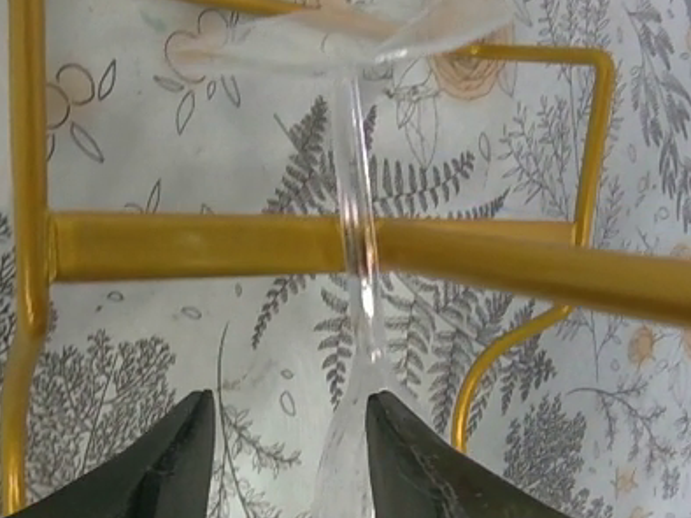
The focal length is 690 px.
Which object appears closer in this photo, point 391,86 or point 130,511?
point 130,511

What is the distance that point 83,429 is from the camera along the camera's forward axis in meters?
0.16

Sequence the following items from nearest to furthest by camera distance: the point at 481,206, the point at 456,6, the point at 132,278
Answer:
the point at 132,278
the point at 456,6
the point at 481,206

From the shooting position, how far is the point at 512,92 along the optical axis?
0.24 metres

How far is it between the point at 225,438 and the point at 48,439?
0.162 feet

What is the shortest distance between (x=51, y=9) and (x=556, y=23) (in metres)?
0.18

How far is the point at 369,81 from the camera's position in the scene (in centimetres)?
20.5

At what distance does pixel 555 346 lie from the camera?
280 millimetres

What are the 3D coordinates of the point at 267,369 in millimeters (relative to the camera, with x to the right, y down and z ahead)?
(-23, 32, 195)

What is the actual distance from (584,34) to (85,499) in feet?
0.80

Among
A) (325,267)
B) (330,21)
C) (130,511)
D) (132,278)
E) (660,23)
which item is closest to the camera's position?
(130,511)

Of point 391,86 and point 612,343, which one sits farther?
point 612,343

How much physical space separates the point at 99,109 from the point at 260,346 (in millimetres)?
76

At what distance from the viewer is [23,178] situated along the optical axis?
10.5 cm

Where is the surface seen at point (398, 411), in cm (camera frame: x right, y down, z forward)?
(1.0, 2.8, 12.6)

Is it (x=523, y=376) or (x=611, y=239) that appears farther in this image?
(x=611, y=239)

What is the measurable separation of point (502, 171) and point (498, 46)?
0.140 feet

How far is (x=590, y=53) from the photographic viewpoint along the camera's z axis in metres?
0.20

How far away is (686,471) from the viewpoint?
1.218 feet

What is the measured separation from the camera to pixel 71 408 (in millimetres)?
160

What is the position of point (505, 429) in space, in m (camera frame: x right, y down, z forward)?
(0.062, 0.066, 0.268)

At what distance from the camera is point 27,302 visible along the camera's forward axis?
108 mm

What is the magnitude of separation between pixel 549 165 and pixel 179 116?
14.8 cm
